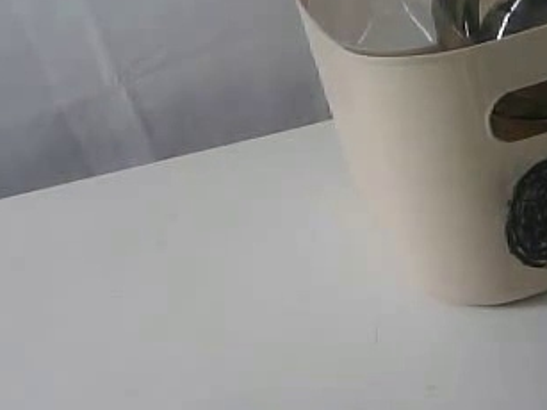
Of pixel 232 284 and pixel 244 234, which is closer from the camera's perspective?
pixel 232 284

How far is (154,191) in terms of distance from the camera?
0.71 meters

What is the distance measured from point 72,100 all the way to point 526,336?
0.49 metres

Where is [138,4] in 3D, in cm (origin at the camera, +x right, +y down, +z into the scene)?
(-11.2, -16.6, 73.9)

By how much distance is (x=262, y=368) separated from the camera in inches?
17.77

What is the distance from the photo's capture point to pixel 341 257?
0.54 m

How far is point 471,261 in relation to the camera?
431mm

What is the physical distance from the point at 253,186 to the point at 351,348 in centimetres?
24.3

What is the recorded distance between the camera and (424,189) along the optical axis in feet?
1.37

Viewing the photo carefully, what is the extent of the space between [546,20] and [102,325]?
0.30 metres

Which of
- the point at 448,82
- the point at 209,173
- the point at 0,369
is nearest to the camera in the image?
the point at 448,82

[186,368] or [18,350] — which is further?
[18,350]

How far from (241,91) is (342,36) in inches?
9.21

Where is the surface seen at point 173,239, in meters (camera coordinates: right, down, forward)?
(-0.070, 0.025, 0.616)

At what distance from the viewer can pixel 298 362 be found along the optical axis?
1.470 ft

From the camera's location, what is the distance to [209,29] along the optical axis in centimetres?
75.0

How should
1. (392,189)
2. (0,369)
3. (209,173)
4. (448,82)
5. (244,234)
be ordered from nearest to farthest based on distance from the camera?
(448,82) → (392,189) → (0,369) → (244,234) → (209,173)

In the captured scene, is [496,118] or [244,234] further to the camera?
[244,234]

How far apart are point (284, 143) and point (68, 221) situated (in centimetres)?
18.6

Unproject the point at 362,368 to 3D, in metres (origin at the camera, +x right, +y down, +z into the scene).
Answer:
(0.044, 0.081, 0.430)

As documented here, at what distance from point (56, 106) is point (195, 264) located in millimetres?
281

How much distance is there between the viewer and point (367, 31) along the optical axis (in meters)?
0.56

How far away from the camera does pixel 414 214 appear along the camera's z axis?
17.04 inches
